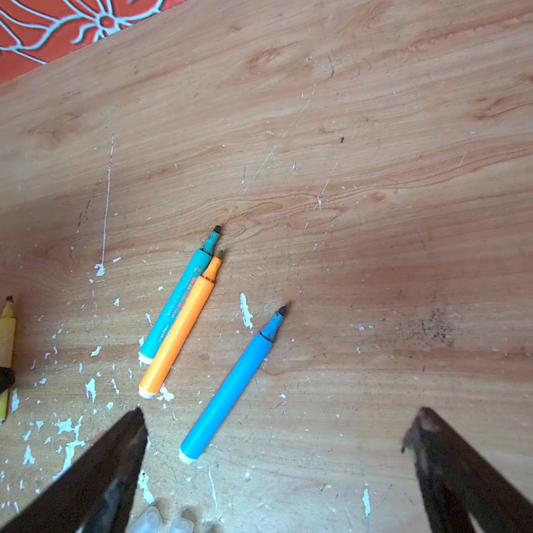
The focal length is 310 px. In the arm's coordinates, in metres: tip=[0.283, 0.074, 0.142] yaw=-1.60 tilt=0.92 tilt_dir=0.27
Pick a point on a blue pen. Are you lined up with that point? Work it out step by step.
Blue pen: at (229, 386)
Spot straight below the gripper: (344, 403)
Gap right in the image ≈ -0.078 m
Gap up in the image ≈ 0.010 m
Image right, in the arm's axes = (cos(yaw), sin(yaw)) = (cos(-1.60), sin(-1.60)) = (-0.029, -1.000)
Image up, in the arm's axes = (-sin(yaw), cos(yaw)) = (1.000, -0.029)
Move = gap right × image right + gap up × image up = -0.078 × (-0.029, -1.000) + 0.010 × (1.000, -0.029) = (0.012, 0.078) m
Goal = tip + move = (0.283, 0.074) + (0.012, 0.078) = (0.295, 0.152) m
Distance to move = √(0.012² + 0.078²) = 0.079 m
Lined up (within 0.02 m)? 0.079 ≥ 0.02, so no
